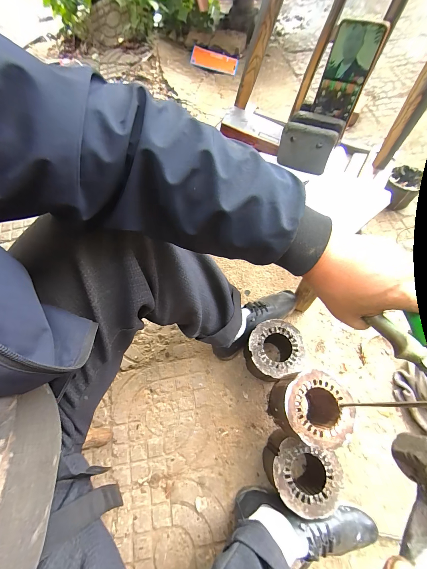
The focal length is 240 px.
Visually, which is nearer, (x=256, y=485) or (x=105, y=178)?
(x=105, y=178)

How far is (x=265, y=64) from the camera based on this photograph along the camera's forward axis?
1314mm

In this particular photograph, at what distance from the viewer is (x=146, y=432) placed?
0.59 meters

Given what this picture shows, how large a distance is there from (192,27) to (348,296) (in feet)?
5.60

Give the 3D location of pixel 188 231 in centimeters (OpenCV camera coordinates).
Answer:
(-2.6, -5.3, 24.7)

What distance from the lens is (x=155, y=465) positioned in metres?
0.56

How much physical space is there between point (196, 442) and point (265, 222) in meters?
0.57

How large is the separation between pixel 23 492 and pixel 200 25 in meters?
1.79

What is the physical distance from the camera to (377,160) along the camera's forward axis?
1.613 feet

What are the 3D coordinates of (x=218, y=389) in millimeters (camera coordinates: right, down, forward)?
(13, 271, 629)

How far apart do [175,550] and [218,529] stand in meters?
0.10

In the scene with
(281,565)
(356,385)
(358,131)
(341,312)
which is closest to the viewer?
(341,312)

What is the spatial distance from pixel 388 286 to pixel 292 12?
7.629 feet

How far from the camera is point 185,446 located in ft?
1.89

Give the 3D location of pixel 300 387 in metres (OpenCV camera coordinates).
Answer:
(0.158, 0.187, 0.442)

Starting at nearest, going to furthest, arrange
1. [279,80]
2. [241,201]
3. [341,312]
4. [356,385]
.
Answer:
[241,201] → [341,312] → [356,385] → [279,80]

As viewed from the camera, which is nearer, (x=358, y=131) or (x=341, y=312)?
(x=341, y=312)

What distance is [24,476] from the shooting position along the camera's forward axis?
21.1 centimetres

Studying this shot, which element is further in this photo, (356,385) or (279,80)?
(279,80)

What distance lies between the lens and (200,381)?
63.6cm

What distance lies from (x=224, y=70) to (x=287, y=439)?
1560mm

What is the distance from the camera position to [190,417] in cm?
60.0

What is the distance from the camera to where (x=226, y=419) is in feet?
1.97
